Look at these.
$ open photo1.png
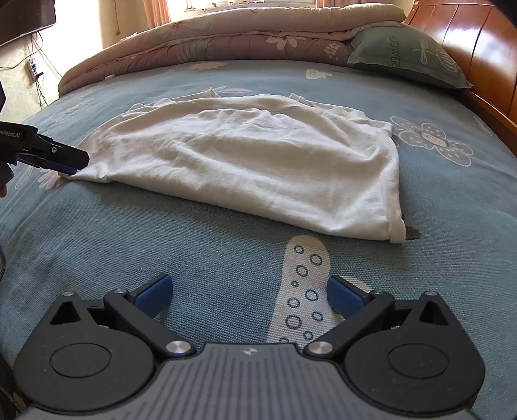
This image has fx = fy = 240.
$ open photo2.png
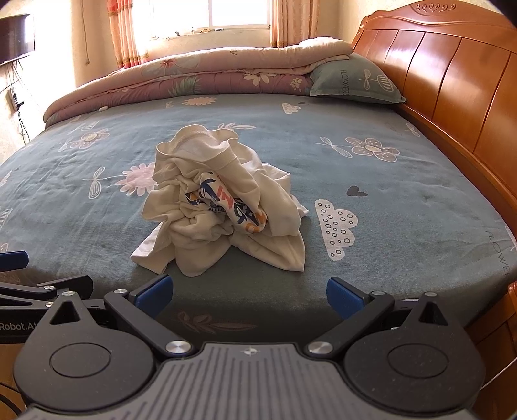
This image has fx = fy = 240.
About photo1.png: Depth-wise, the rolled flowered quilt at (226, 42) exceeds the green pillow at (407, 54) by 25.1 centimeters.
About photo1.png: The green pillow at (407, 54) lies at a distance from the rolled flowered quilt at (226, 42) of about 65.1 centimeters.
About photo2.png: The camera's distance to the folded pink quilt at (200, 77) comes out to 98.5 centimeters.
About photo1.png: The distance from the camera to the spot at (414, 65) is 49.1 centimeters.
